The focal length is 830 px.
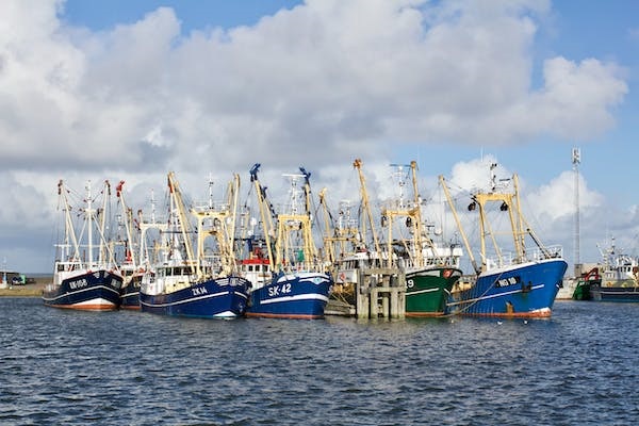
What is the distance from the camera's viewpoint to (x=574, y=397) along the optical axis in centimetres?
3959

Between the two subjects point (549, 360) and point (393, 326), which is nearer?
point (549, 360)

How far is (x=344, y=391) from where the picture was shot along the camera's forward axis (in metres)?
40.5

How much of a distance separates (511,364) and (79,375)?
25.6 meters

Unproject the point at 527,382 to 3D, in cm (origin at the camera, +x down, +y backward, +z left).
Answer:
(898, -4366, -1101)

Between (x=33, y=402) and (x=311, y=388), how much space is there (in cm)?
1324

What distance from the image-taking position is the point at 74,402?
125ft

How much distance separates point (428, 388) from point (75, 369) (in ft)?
69.7

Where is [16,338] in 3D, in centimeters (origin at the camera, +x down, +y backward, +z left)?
(1063, -7019, 2575)

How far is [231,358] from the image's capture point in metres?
53.3

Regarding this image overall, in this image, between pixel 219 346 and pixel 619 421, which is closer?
pixel 619 421

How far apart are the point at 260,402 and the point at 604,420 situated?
49.4ft

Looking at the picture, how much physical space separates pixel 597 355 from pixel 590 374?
10716mm

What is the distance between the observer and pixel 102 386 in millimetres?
42312

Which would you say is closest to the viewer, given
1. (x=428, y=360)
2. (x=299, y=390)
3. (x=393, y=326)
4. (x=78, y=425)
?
(x=78, y=425)

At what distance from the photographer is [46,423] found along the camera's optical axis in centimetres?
3353

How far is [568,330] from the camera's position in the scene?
7769cm

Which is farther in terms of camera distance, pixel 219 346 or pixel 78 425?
pixel 219 346

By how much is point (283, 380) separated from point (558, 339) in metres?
32.4

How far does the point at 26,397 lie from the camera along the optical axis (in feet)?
129

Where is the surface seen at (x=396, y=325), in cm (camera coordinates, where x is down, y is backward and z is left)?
(1055, -7756, -725)

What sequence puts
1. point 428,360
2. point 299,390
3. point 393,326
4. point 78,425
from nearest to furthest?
point 78,425 → point 299,390 → point 428,360 → point 393,326

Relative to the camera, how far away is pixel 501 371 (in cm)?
4769
